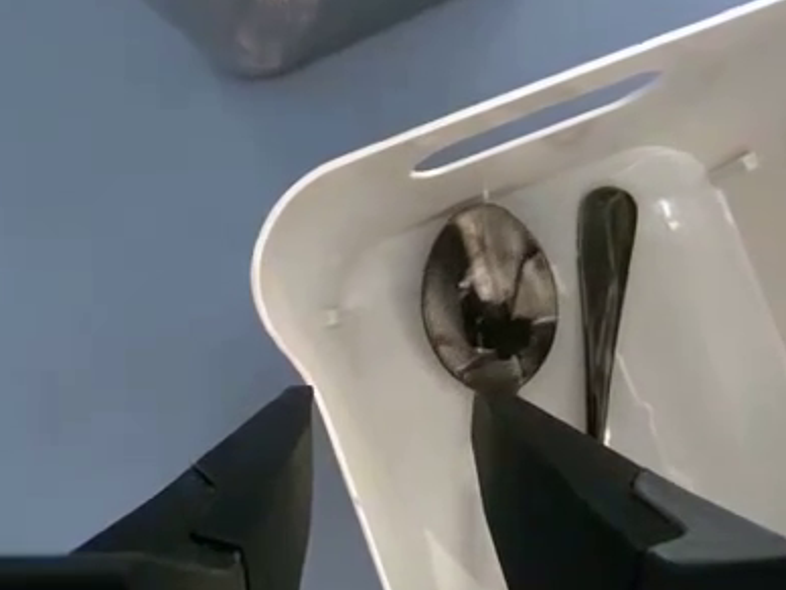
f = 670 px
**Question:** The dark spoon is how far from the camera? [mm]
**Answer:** 186

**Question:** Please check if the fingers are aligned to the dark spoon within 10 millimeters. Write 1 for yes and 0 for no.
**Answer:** 0

